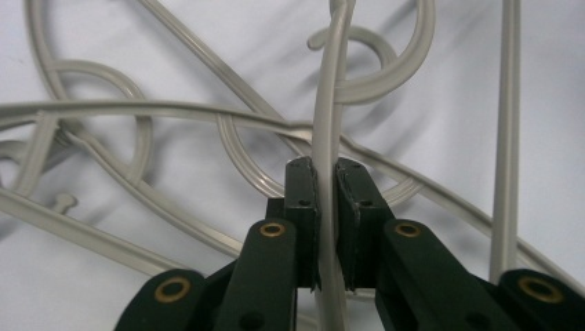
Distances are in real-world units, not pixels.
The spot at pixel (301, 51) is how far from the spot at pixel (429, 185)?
5.5 inches.
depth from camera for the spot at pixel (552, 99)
8.7 inches.
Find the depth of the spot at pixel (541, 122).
8.4 inches.
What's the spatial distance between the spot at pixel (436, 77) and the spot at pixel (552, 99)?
3.4 inches.
